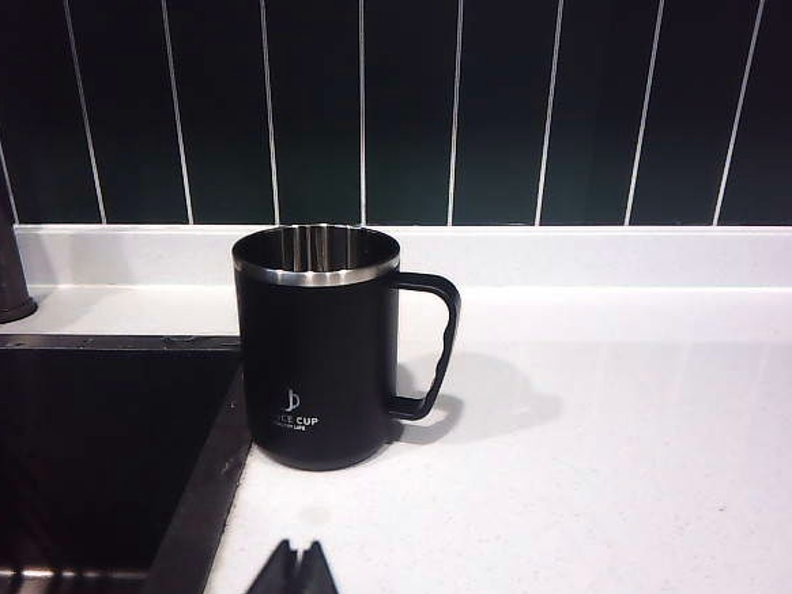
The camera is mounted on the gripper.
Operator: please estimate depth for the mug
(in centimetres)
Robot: 29 centimetres
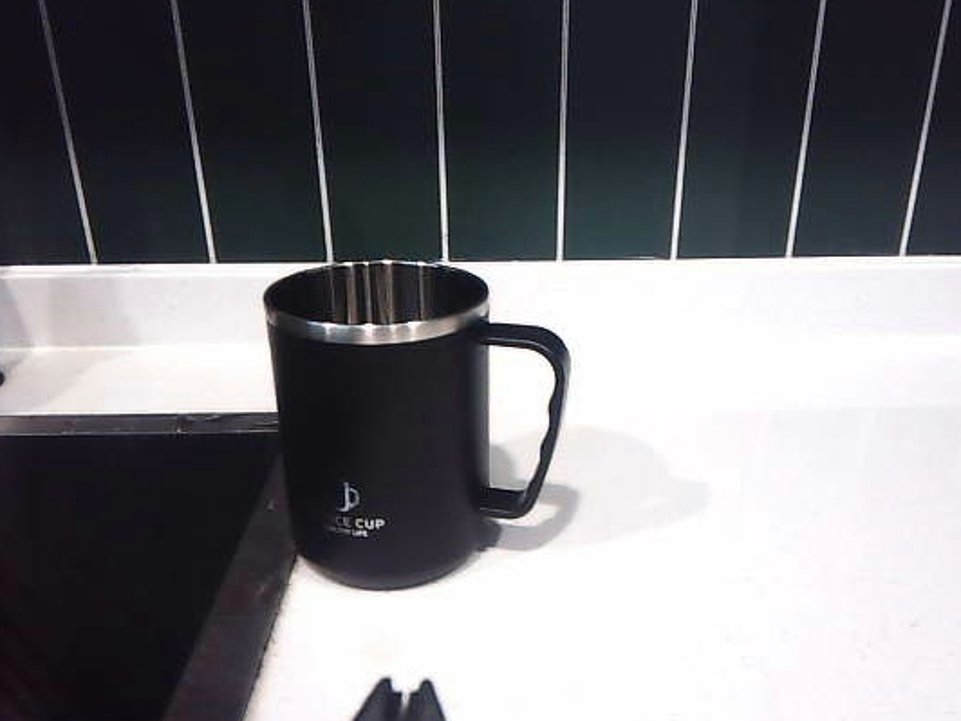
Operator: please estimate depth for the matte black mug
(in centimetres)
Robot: 29 centimetres
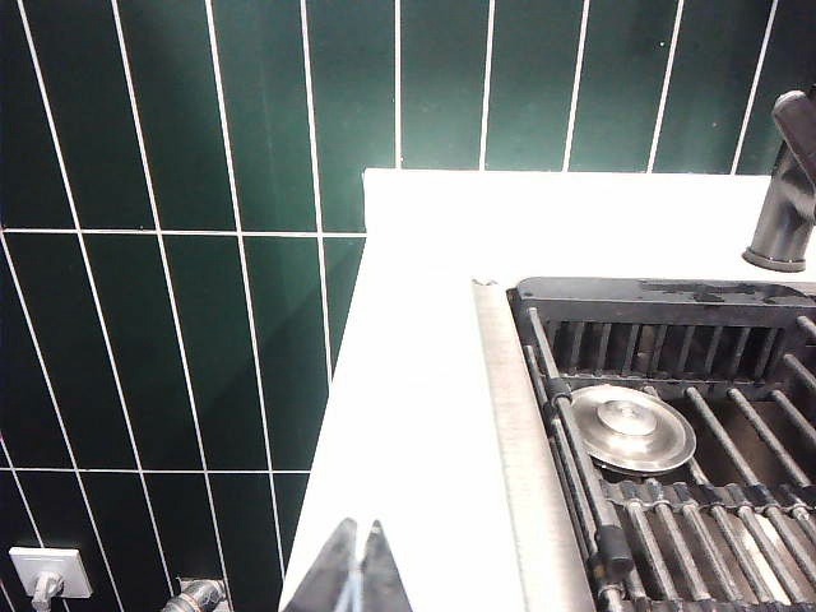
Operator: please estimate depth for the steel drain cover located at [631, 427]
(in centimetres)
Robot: 37 centimetres
